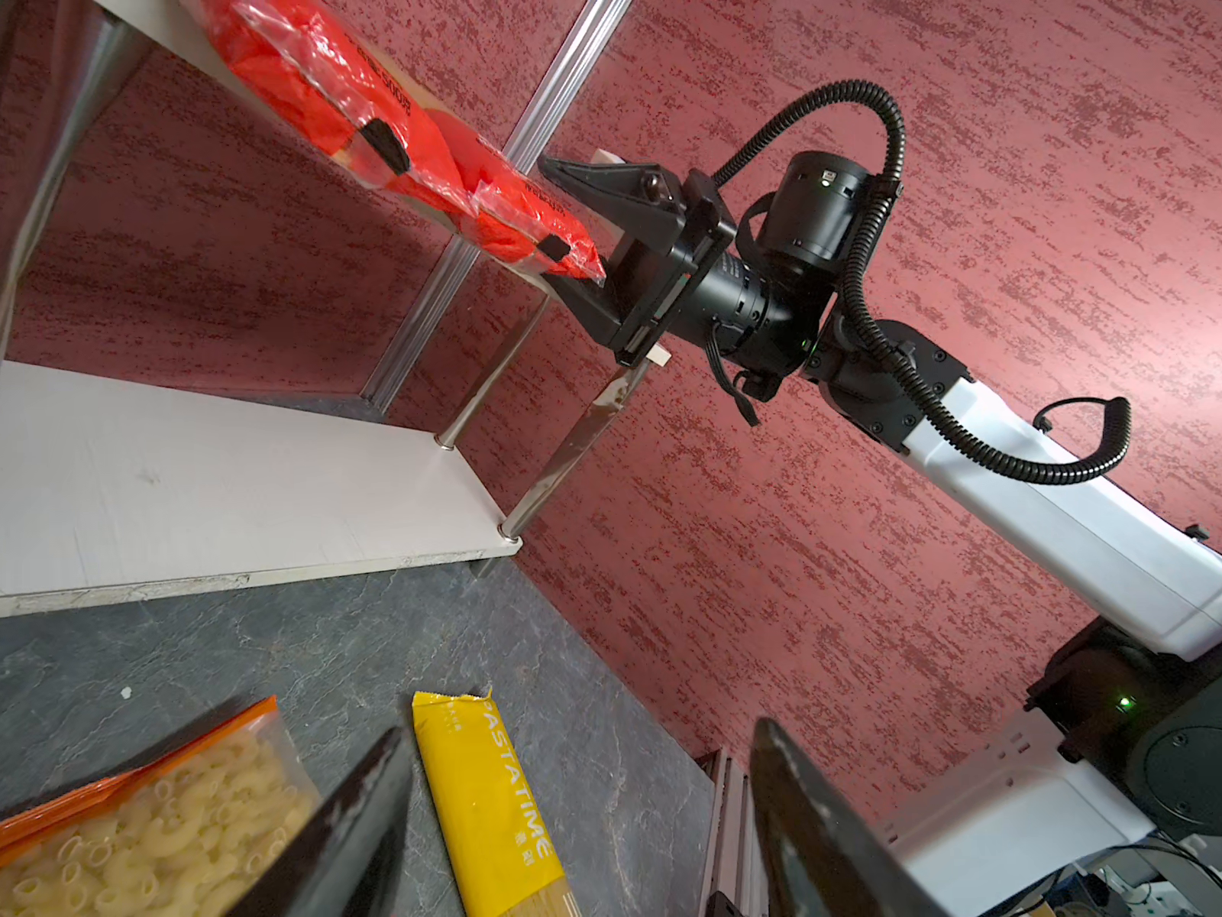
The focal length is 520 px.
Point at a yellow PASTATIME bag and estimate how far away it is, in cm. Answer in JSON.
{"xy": [502, 854], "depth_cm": 38.0}
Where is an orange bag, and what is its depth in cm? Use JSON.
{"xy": [8, 845], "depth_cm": 23.0}
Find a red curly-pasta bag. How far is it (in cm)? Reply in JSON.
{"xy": [522, 227], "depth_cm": 23.8}
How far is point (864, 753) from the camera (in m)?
0.66
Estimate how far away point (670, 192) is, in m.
0.28
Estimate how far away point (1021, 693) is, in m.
0.60
